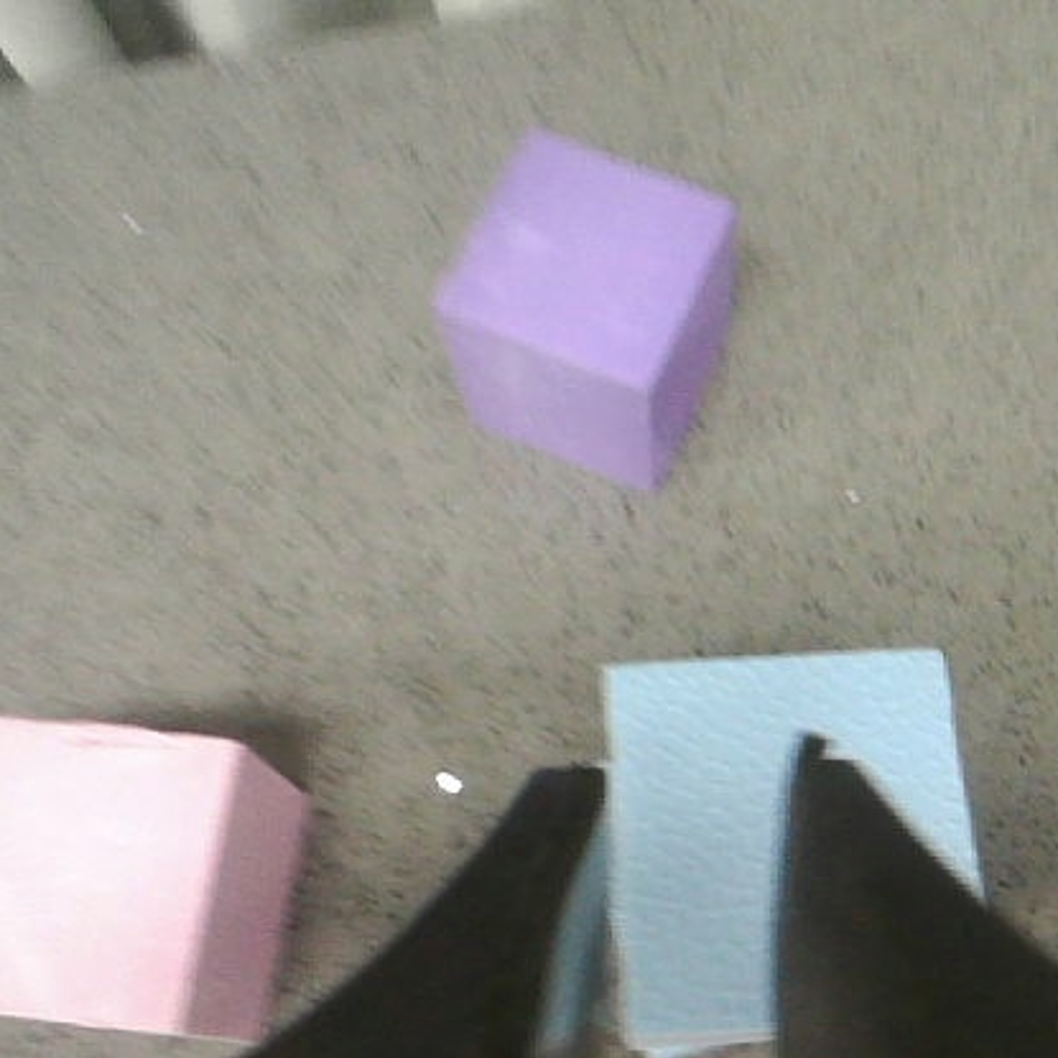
Question: will need to grip the block at (582, 304), how wide is it
I need it in centimetres. Answer in JSON.
Answer: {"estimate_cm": 7.7}

